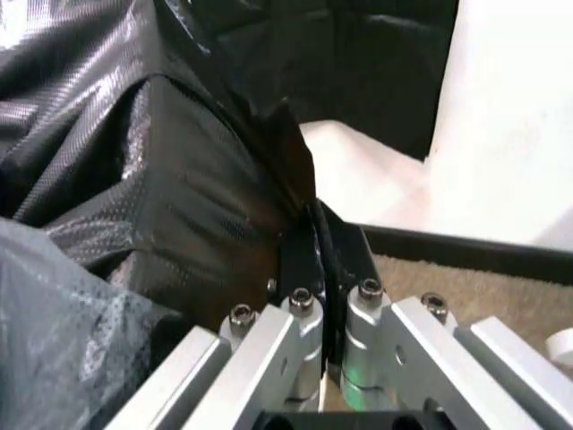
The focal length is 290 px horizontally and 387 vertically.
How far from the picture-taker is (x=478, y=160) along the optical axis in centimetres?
39.4

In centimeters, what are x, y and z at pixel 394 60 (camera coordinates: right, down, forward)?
(12.1, -12.7, 31.3)

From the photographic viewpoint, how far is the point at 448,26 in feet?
0.895

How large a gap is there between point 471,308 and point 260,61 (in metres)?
0.419

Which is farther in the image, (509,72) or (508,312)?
(508,312)

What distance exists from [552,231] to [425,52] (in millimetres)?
313

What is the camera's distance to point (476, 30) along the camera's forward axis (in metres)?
0.317

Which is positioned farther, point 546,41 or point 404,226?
point 404,226

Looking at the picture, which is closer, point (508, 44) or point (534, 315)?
point (508, 44)

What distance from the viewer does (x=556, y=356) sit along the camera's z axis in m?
0.383

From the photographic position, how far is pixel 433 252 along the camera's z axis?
0.493m

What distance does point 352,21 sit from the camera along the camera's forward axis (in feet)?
1.053

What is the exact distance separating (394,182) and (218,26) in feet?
0.992

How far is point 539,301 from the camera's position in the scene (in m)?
0.442

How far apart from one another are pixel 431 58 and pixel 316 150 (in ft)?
0.653

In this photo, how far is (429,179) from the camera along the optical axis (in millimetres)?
431

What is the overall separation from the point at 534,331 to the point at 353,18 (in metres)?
0.424

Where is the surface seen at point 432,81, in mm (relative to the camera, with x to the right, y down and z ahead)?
(158, -107, 302)

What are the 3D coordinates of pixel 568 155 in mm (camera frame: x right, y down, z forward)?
(357, -58, 358)

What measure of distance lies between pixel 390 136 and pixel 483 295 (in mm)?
271

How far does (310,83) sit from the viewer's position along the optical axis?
0.384 m
